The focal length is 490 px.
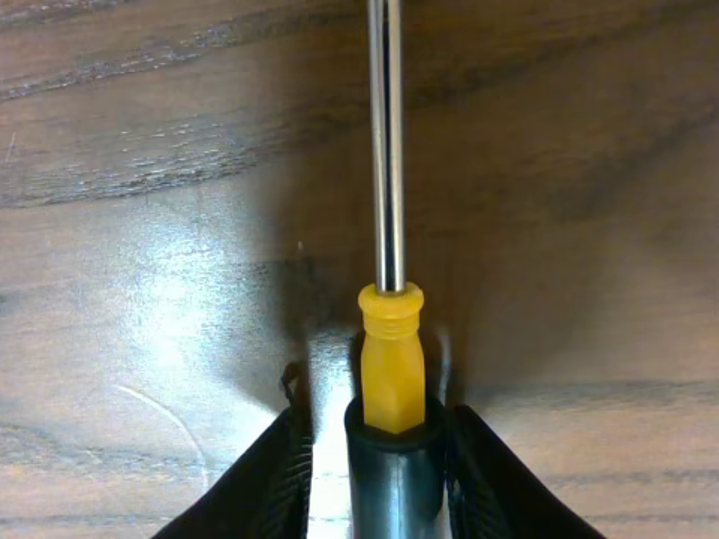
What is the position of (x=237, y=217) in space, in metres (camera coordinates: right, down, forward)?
(-0.020, -0.009, 0.082)

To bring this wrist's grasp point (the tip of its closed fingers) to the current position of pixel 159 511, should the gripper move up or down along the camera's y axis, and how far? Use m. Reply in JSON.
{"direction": "down", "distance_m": 0.019}

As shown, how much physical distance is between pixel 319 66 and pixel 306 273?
34 millimetres

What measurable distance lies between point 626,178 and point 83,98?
0.087 metres

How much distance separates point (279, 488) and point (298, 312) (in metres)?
0.030

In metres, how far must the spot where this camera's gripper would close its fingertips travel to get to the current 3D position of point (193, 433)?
0.037

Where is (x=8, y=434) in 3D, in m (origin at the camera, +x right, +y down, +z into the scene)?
(-0.072, 0.034, 0.101)

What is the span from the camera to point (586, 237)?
82 millimetres

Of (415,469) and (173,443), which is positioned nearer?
(415,469)

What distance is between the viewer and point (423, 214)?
81mm

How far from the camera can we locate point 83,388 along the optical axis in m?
0.096

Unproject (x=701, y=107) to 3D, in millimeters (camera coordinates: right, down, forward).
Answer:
(54, -26, 74)

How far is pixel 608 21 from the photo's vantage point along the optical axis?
0.070 metres

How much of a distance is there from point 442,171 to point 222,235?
0.038 m

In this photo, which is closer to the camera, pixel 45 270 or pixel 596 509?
pixel 45 270

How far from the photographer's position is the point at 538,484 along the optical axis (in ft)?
0.217

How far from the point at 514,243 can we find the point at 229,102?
52 mm

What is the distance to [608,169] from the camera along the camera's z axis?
7.8 cm

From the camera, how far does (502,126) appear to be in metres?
0.076

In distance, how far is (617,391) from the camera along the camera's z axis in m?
0.095

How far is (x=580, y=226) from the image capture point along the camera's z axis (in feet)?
0.268

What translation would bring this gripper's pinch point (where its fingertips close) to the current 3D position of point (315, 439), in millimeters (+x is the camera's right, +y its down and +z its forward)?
(-12, 1, 6)

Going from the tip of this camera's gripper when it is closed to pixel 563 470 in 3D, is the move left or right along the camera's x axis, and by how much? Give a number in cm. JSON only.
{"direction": "right", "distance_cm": 4.1}

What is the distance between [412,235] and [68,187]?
0.057 metres
